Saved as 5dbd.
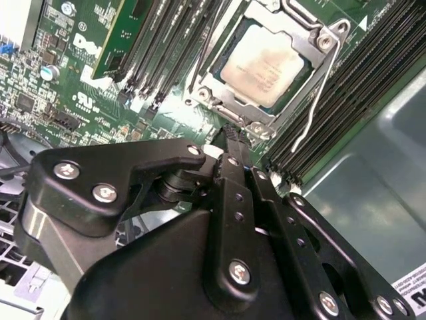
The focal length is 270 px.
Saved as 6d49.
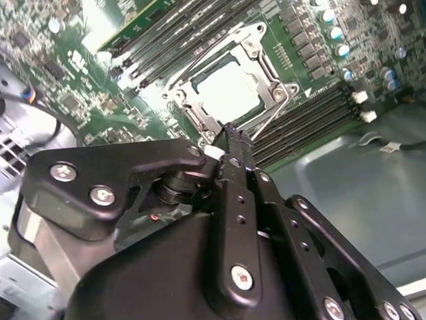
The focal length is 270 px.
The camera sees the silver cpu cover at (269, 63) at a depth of 0.214 meters.
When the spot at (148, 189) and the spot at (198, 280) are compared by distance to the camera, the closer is the spot at (198, 280).
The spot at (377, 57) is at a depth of 0.213 meters.
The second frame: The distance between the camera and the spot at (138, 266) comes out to 0.061 meters.
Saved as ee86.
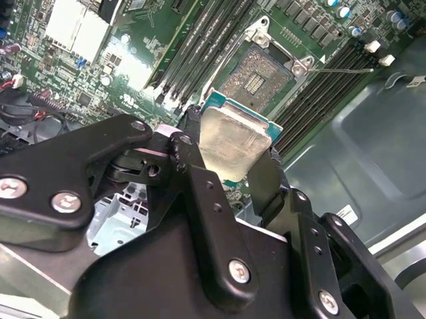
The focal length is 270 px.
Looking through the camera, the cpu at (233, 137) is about 0.145 meters away.
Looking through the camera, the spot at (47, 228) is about 0.055 meters away.
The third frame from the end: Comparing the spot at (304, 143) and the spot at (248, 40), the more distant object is the spot at (304, 143).
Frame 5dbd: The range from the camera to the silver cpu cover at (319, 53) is 0.164 meters.
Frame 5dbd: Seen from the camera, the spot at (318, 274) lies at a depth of 0.074 meters.
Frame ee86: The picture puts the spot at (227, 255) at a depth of 0.064 meters.
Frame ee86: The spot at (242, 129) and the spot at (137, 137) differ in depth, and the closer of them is the spot at (137, 137).
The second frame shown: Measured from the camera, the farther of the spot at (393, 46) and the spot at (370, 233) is the spot at (393, 46).
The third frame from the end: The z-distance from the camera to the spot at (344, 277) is 0.093 meters.
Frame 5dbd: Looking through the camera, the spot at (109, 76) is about 0.165 meters away.
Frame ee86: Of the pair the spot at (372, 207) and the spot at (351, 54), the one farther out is the spot at (351, 54).
